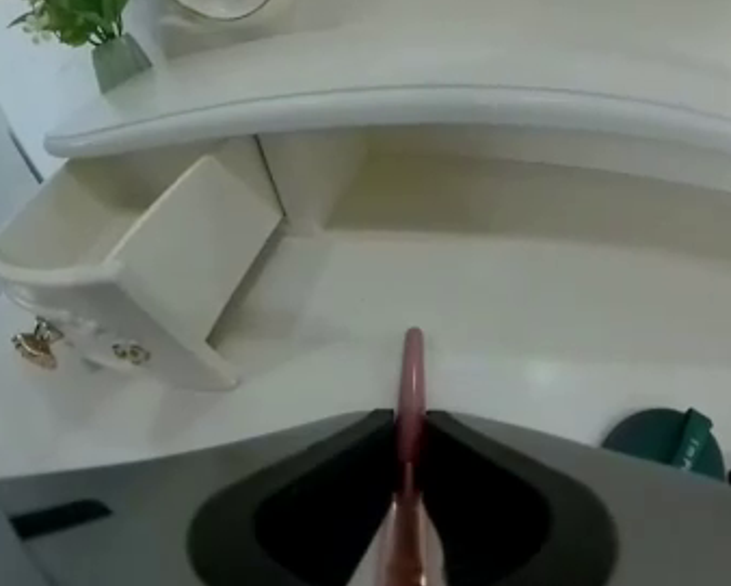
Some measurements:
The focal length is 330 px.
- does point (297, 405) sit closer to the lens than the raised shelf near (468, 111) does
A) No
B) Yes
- A)
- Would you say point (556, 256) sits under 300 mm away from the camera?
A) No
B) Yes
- B)
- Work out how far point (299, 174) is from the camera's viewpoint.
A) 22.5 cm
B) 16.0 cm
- B)
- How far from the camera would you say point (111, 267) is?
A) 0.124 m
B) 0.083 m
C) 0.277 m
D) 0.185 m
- B)
